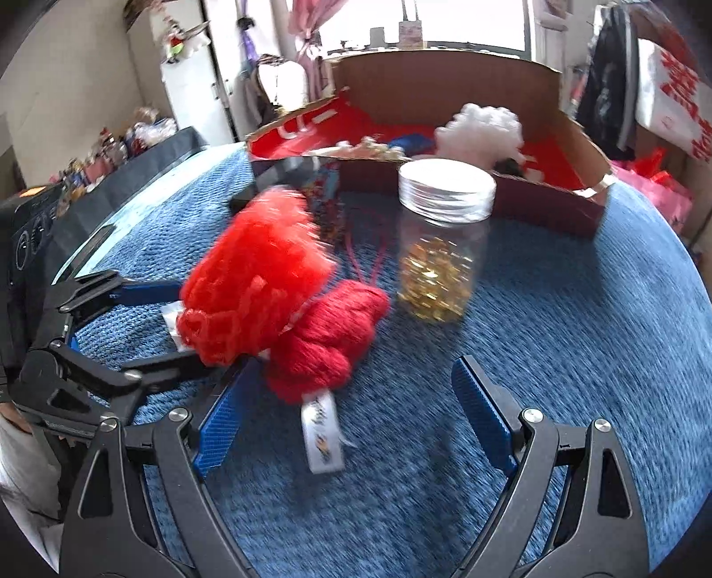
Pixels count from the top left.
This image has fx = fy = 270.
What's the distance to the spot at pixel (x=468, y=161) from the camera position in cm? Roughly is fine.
24 cm
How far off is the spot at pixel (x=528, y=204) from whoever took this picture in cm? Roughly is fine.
18 cm
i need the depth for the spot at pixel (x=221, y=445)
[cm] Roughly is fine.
7 cm
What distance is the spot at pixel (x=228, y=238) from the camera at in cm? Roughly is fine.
10 cm
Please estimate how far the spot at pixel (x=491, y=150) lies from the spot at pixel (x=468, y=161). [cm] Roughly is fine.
3 cm
